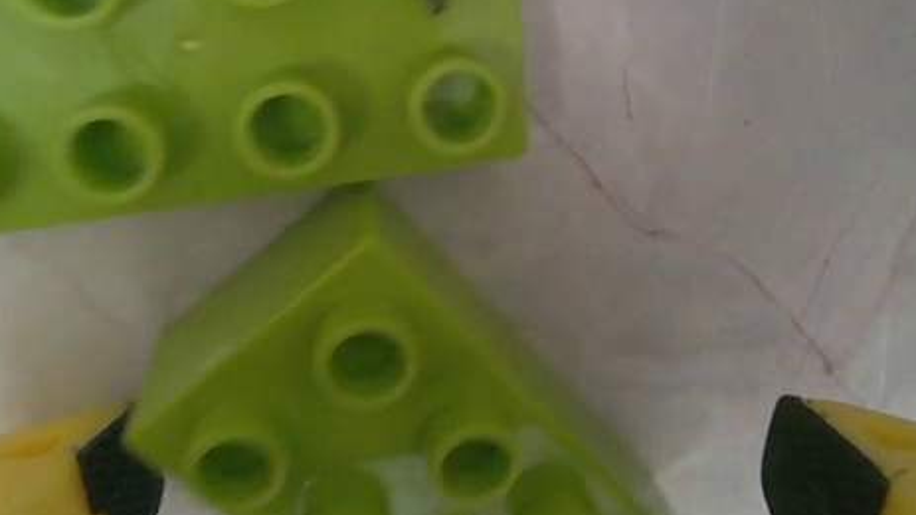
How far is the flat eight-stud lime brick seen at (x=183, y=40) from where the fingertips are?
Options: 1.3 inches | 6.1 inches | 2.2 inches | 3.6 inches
2.2 inches
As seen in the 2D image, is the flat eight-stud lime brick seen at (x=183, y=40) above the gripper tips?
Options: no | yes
yes
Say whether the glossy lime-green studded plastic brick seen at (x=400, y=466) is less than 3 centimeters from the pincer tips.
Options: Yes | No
Yes
